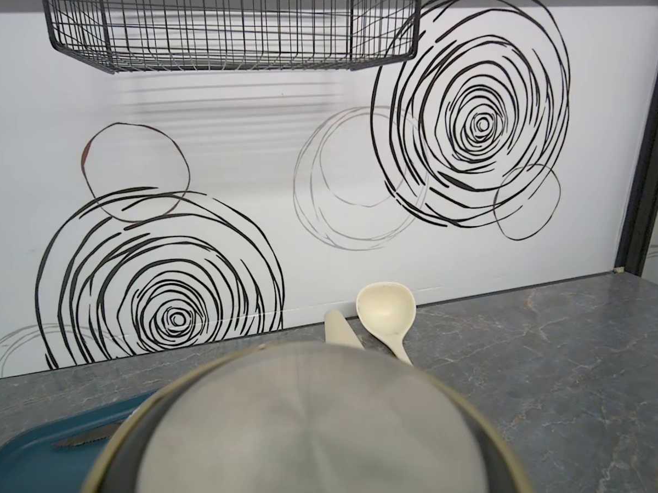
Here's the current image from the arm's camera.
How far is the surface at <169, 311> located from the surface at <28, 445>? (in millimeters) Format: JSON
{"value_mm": 198}
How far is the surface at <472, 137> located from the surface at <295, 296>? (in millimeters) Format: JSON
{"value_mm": 338}
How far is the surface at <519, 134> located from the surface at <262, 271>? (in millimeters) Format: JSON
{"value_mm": 426}
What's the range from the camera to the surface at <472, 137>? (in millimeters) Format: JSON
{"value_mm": 543}
